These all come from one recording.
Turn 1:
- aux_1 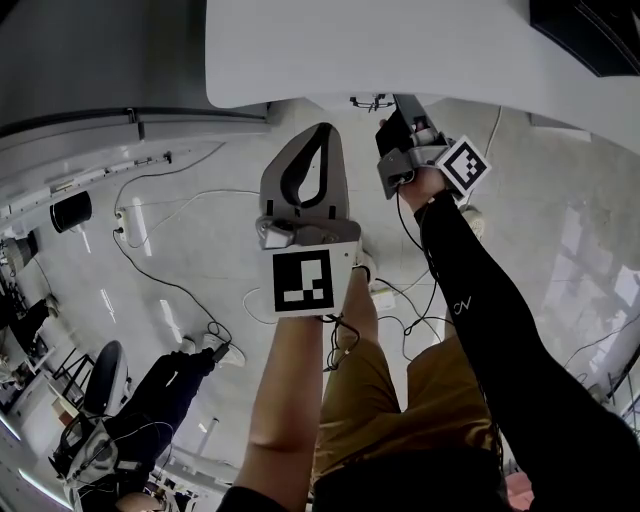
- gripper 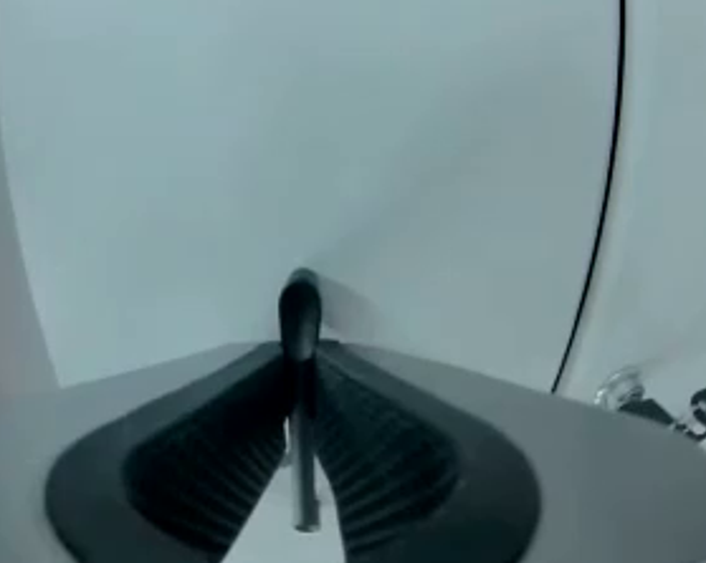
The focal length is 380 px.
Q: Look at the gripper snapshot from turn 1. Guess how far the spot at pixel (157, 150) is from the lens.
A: 94 millimeters from the camera.
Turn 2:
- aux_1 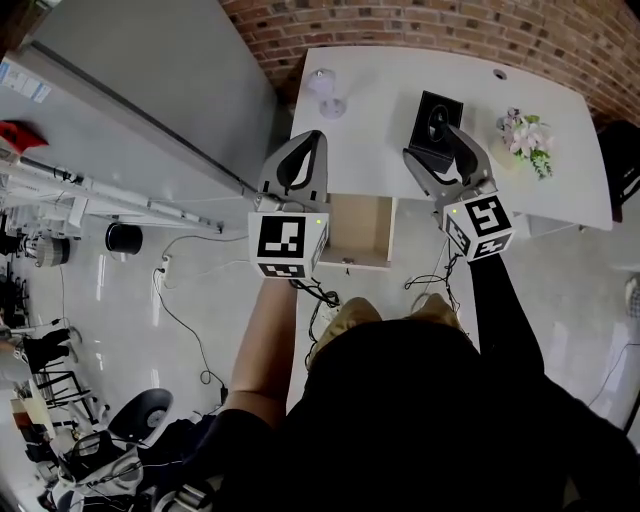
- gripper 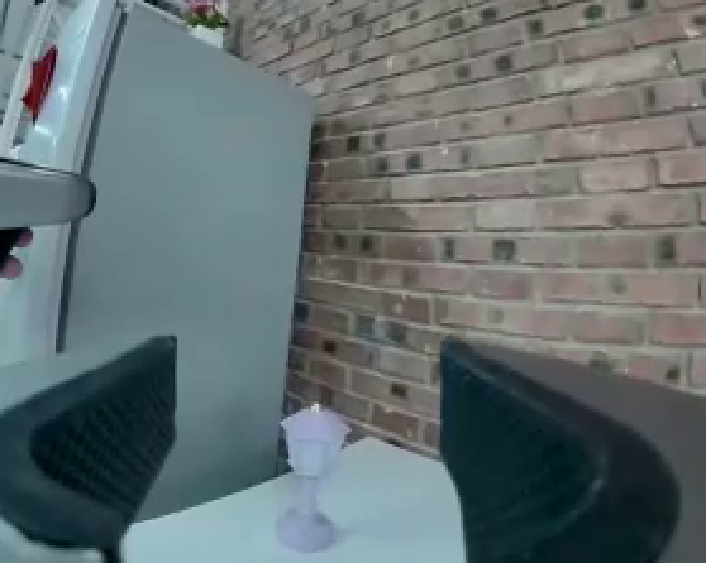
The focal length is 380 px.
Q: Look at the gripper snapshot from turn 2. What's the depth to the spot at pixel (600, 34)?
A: Its depth is about 538 millimeters.
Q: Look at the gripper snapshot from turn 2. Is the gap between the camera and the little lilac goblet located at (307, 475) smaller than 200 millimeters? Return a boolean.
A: false
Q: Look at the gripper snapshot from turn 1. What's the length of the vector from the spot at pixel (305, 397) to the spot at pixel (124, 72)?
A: Best guess: 105 millimeters.
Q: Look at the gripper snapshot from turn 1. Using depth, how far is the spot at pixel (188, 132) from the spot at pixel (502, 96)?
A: I'd say 91 millimeters.
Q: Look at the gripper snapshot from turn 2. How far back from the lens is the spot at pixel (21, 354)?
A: Looks like 493 millimeters.
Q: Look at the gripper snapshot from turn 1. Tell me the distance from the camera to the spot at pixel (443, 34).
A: Roughly 90 millimeters from the viewpoint.
